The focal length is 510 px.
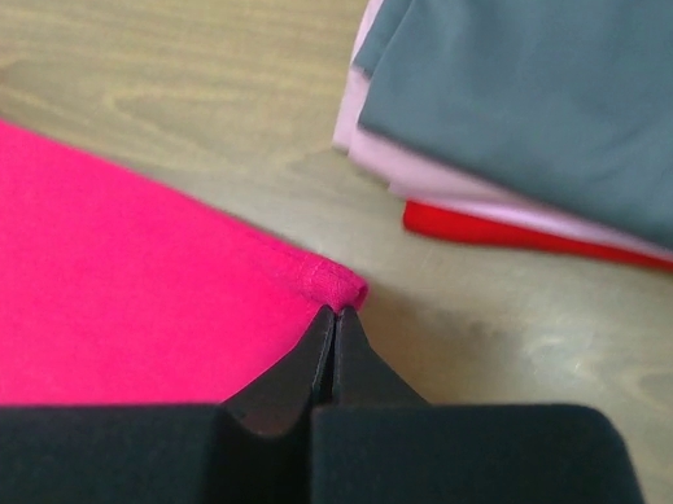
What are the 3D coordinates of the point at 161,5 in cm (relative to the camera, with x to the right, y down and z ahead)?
(-11.5, -16.2, 33.6)

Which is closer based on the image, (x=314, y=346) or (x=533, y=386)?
(x=314, y=346)

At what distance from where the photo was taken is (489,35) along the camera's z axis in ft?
0.700

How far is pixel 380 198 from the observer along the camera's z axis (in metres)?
0.272

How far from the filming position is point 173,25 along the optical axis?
33.1 centimetres

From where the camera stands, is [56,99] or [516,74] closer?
[516,74]

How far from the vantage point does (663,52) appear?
7.28 inches

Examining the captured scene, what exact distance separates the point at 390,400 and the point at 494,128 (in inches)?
6.24

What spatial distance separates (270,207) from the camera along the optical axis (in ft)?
0.950

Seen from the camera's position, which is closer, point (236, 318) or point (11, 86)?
point (236, 318)

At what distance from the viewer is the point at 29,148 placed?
342 millimetres

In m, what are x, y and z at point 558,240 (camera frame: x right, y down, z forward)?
(0.102, -0.005, 0.229)

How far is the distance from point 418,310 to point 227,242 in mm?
115

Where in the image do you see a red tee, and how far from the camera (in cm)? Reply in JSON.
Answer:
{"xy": [523, 232], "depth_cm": 23.3}

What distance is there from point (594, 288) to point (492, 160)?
8.4 centimetres

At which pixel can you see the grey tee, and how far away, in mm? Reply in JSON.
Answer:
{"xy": [588, 79], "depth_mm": 193}

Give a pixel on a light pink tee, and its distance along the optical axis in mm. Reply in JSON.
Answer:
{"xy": [393, 163], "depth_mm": 241}

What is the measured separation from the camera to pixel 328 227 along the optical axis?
278 mm

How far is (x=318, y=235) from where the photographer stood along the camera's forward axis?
0.279 m

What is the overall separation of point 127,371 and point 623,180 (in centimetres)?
27.2
